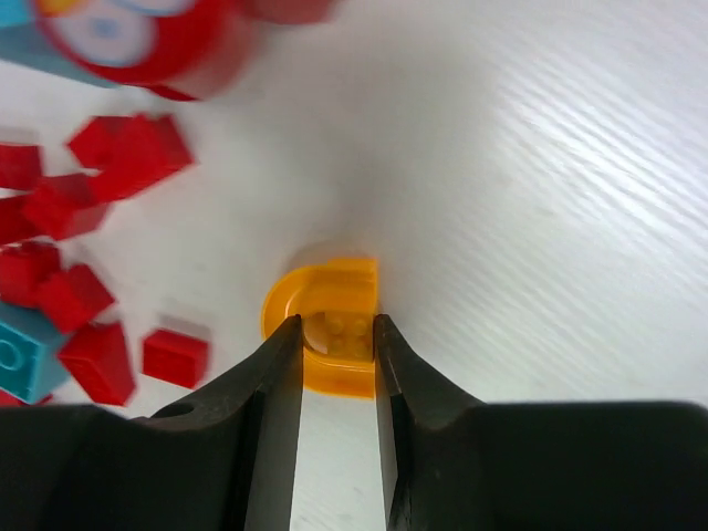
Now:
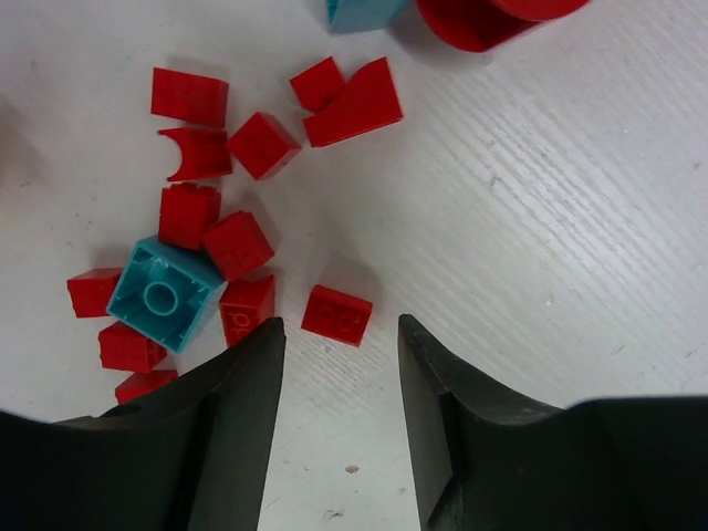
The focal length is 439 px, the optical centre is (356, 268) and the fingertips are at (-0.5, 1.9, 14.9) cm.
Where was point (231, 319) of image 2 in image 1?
[76, 368]
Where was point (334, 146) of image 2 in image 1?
[141, 197]
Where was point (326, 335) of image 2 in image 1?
[165, 378]
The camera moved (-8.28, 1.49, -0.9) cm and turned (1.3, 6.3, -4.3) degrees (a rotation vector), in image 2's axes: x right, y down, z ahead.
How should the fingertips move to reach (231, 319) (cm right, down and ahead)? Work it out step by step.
In image 1: (76, 368)
Lens distortion: small
Corrected for the turn = (76, 368) rotated by (-1.3, -6.3, 4.3) degrees = (-7, 362)
Shift in x = -7 - 231 = -238 px
Pixels from centre = -7 - 356 = -363 px
Depth = (focal length * move right - pixels from centre * move ahead) / shift = (439 * (-8.28) - (-363) * (-0.9)) / (-238) = (-3634.92 - 326.7) / (-238) = -3961.62 / (-238) = 16.6 cm
Right of the camera = (x - centre x) * depth / focal length = (231 - 356) * 16.6 / 439 = -4.7 cm
Down from the camera = (y - centre y) * depth / focal length = (319 - 268) * 16.6 / 439 = 1.9 cm
From the fingertips = (right, down, depth) - fingertips = (-4.7, 1.9, 16.6) - (-0.5, 1.9, 14.9) = (-4.2, 0.0, 1.7) cm
Between the fingers? maybe
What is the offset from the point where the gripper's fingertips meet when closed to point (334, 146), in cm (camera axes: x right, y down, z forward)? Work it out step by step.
In image 1: (141, 197)
Lens distortion: small
Corrected for the turn = (141, 197) rotated by (-1.3, -6.3, 4.3) degrees = (85, 184)
Shift in x = 85 - 334 = -249 px
Pixels from centre = 85 - 356 = -271 px
Depth = (focal length * move right - pixels from centre * move ahead) / shift = (439 * (-8.28) - (-271) * (-0.9)) / (-249) = (-3634.92 - 243.9) / (-249) = -3878.82 / (-249) = 15.6 cm
Right of the camera = (x - centre x) * depth / focal length = (334 - 356) * 15.6 / 439 = -0.8 cm
Down from the camera = (y - centre y) * depth / focal length = (146 - 268) * 15.6 / 439 = -4.3 cm
From the fingertips = (right, down, depth) - fingertips = (-0.8, -4.3, 15.6) - (-0.5, 1.9, 14.9) = (-0.3, -6.2, 0.7) cm
Between the fingers? no
